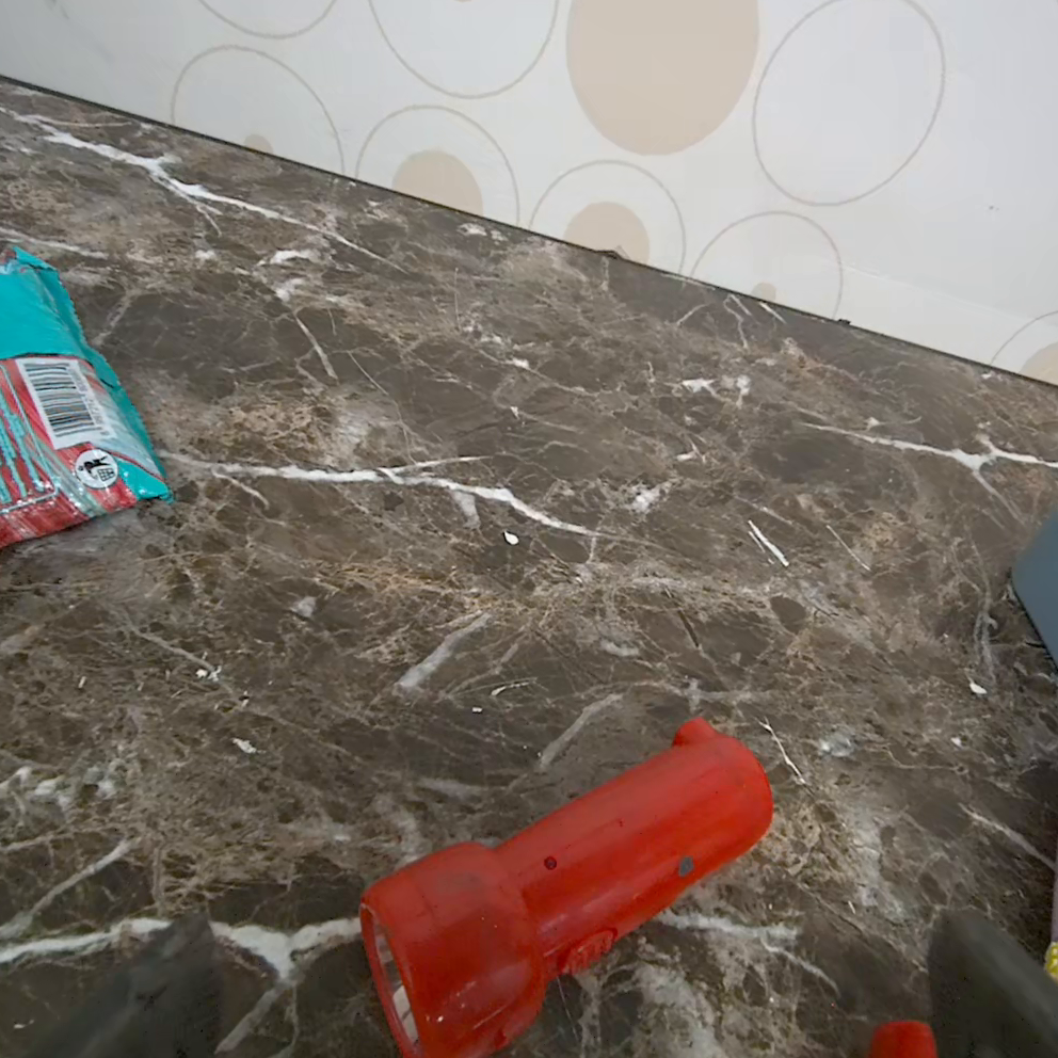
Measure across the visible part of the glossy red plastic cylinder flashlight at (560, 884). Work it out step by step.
Physical span ≈ 12.0 cm
Edges: (383, 1003), (753, 756)
Apparent span = √((753 − 383)² + (1003 − 756)²) = 445 px
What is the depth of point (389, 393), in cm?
32.4
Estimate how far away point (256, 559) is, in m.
0.259
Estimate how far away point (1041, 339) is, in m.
0.503
